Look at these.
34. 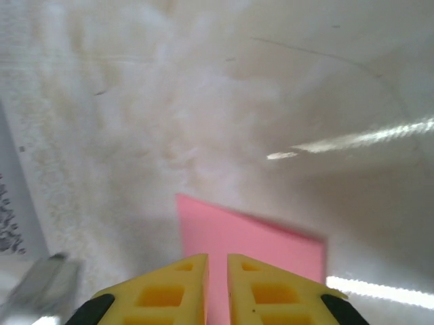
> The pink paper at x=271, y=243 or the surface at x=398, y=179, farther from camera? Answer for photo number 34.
The pink paper at x=271, y=243.
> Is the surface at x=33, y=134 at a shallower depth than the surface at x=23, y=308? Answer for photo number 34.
No.
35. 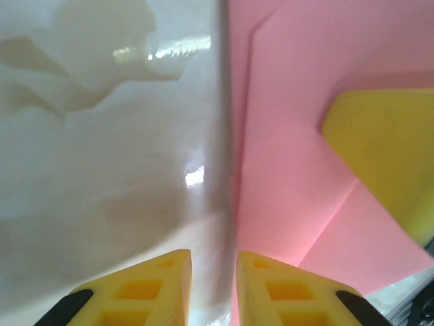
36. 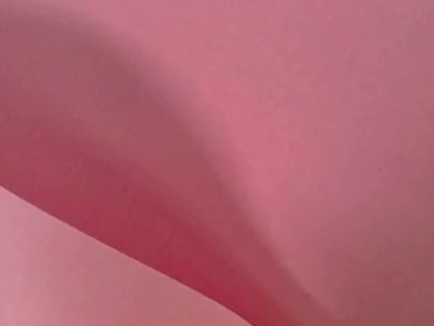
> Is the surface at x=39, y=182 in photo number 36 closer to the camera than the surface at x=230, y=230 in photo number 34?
Yes.
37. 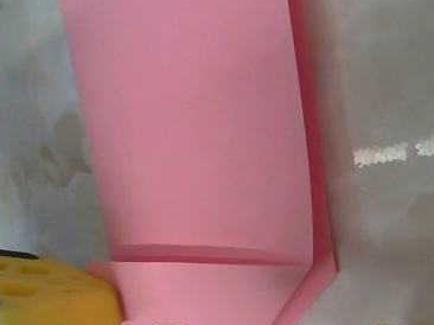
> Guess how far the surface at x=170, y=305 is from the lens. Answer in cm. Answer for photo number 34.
7.1 centimetres.
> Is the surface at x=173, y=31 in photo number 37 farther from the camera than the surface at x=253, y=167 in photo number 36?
Yes.
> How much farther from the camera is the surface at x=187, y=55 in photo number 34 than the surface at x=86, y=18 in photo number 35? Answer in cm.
6.6 centimetres.
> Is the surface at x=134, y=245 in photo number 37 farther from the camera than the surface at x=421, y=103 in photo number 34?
Yes.
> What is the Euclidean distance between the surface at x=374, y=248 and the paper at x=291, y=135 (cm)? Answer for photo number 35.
11.2 centimetres.
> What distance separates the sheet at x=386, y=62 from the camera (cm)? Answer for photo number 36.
9.1 centimetres.
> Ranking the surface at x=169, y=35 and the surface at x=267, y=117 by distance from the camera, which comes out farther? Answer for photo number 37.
The surface at x=169, y=35.
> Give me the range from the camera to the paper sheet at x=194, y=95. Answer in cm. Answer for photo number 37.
13.2 centimetres.
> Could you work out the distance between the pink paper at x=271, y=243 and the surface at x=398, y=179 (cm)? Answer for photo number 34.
6.0 centimetres.
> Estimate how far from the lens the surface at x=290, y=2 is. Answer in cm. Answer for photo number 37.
10.6 centimetres.
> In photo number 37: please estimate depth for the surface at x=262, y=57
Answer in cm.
11.3 centimetres.
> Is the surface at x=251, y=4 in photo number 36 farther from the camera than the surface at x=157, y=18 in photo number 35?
Yes.
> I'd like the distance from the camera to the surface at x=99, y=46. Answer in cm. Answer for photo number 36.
10.8 centimetres.
